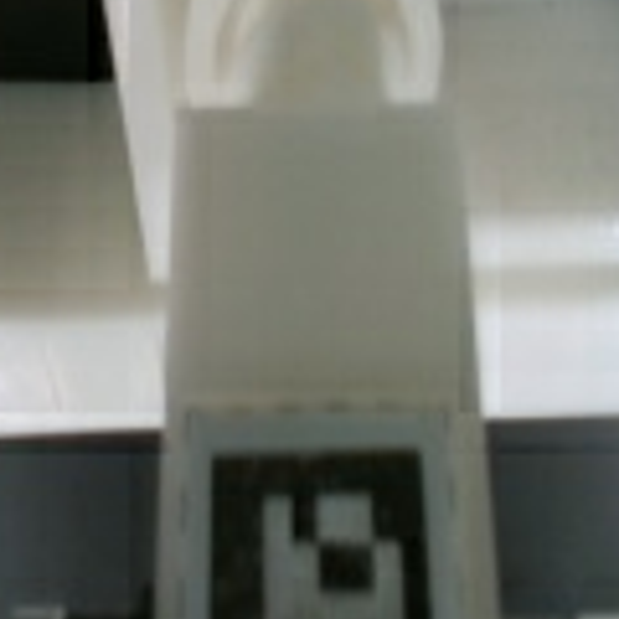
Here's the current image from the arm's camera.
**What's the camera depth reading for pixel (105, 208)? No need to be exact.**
That's 14 centimeters.

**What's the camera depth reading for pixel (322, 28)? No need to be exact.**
That's 8 centimeters.

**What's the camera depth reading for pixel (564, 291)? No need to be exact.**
That's 13 centimeters.

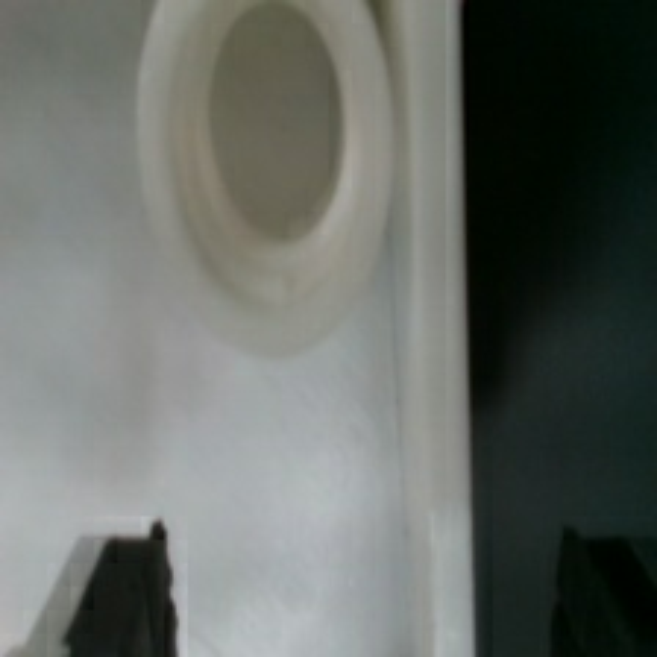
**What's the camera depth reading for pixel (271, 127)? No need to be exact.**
That's 10 centimeters.

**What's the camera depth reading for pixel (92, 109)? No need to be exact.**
That's 10 centimeters.

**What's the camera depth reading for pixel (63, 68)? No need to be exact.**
That's 10 centimeters.

